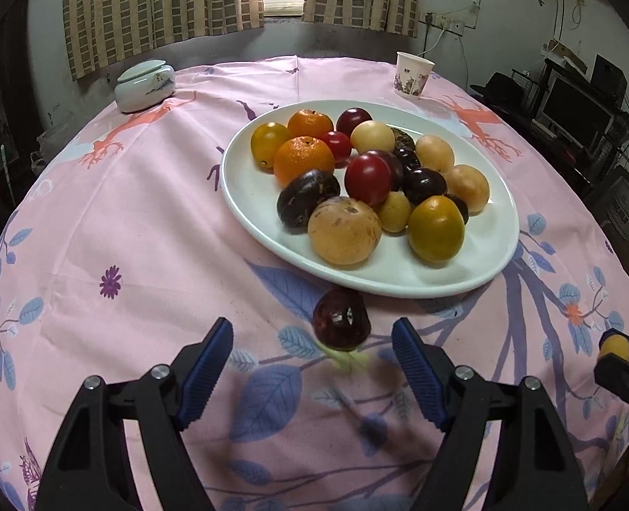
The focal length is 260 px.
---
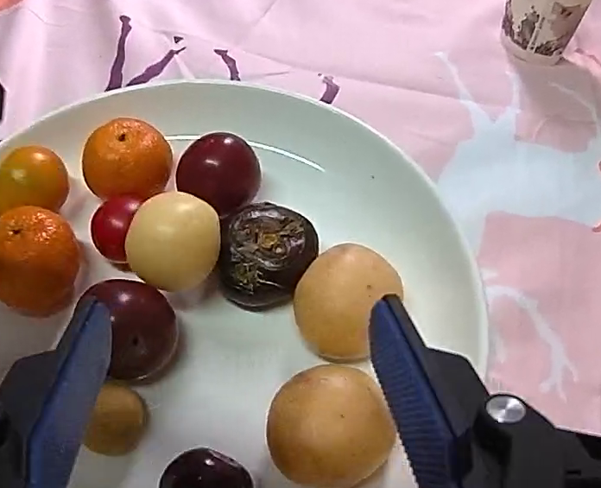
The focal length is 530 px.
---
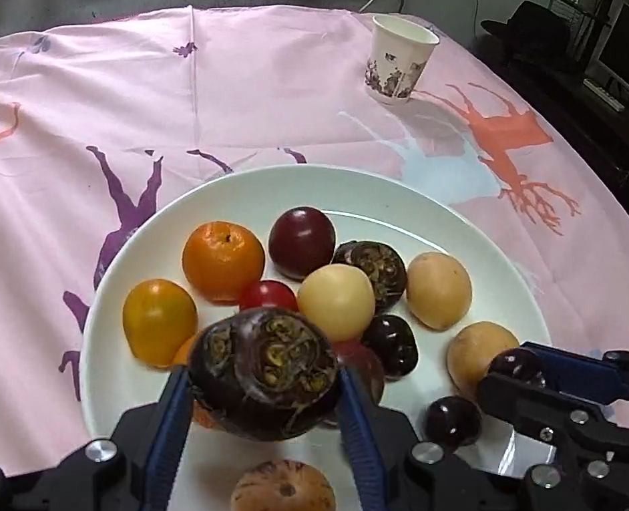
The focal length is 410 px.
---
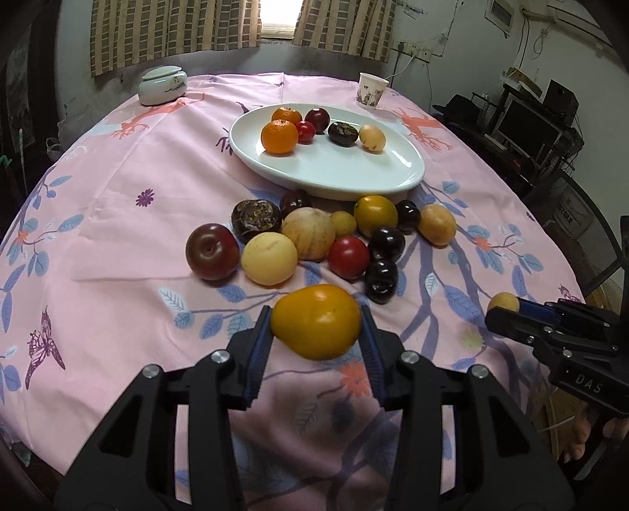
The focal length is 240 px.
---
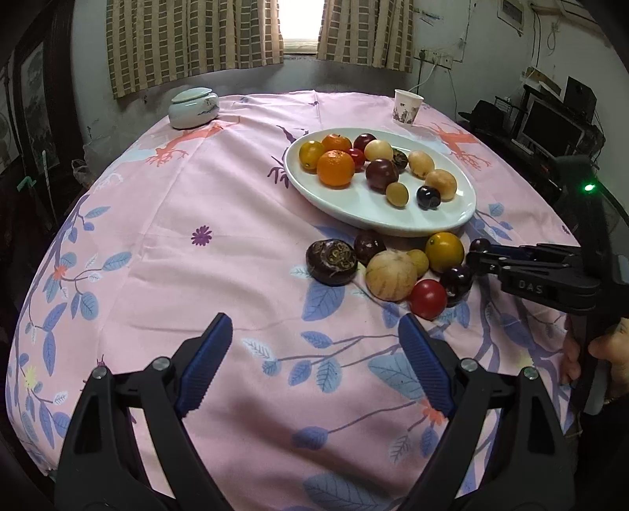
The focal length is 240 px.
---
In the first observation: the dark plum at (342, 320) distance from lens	4.8 inches.
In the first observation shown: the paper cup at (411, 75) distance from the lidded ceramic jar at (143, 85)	19.2 inches.
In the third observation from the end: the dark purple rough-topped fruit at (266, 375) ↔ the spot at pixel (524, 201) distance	12.8 inches.
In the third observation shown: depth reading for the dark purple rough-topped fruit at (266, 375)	4.1 inches.
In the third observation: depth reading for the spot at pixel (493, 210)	12.7 inches.
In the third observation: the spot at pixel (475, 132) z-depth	15.5 inches.
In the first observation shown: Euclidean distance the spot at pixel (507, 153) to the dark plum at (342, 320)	14.8 inches.
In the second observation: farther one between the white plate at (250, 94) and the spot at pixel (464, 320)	The white plate at (250, 94).
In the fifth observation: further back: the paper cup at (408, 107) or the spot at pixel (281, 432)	The paper cup at (408, 107).
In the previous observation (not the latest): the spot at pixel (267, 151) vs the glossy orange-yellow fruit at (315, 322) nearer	The glossy orange-yellow fruit at (315, 322).
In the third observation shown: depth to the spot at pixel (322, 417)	4.3 inches.
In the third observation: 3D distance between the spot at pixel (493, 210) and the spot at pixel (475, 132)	4.6 inches.
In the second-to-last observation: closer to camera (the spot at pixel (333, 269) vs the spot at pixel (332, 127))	The spot at pixel (333, 269).
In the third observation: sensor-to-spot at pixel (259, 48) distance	17.6 inches.
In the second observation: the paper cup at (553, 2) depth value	11.8 inches.
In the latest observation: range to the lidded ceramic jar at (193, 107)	17.4 inches.
